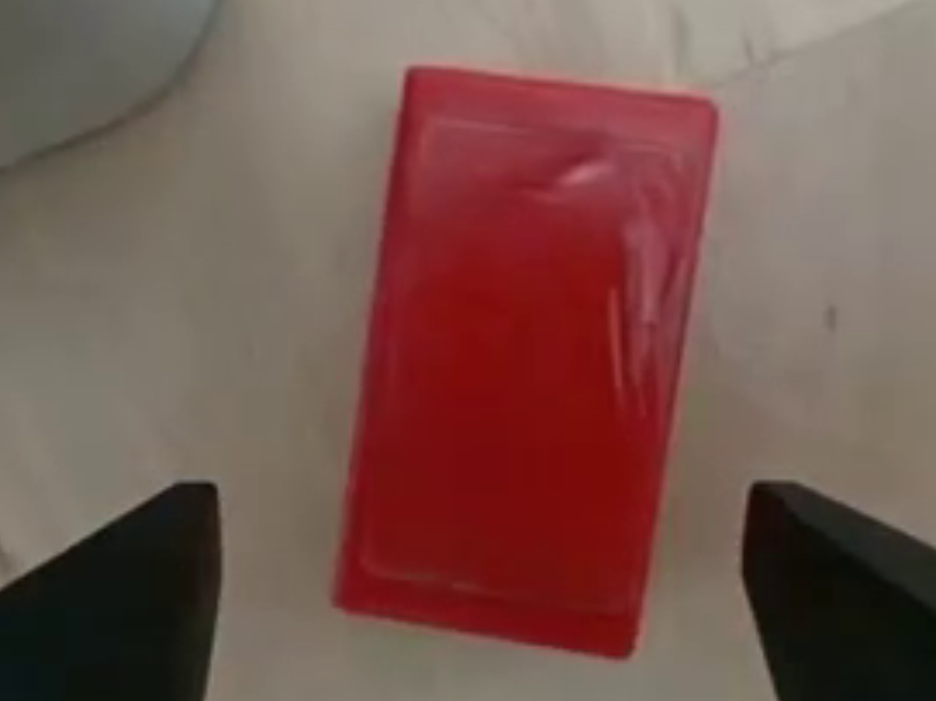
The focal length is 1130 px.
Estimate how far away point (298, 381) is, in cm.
13.7
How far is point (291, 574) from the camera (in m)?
0.14
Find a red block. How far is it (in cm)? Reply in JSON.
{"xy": [526, 357], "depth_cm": 11.5}
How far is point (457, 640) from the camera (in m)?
0.14
